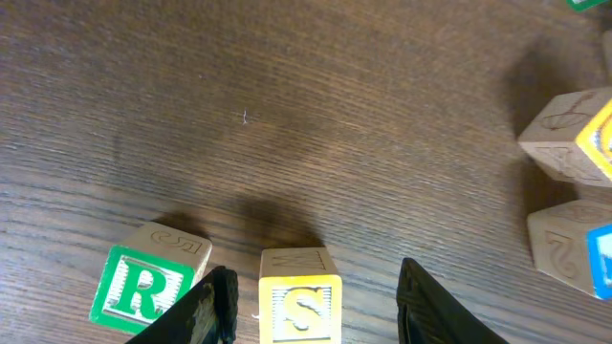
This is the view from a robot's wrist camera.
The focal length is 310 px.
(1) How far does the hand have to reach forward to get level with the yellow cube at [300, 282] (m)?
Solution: 0.014 meters
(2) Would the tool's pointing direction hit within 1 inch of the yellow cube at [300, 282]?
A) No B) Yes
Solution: B
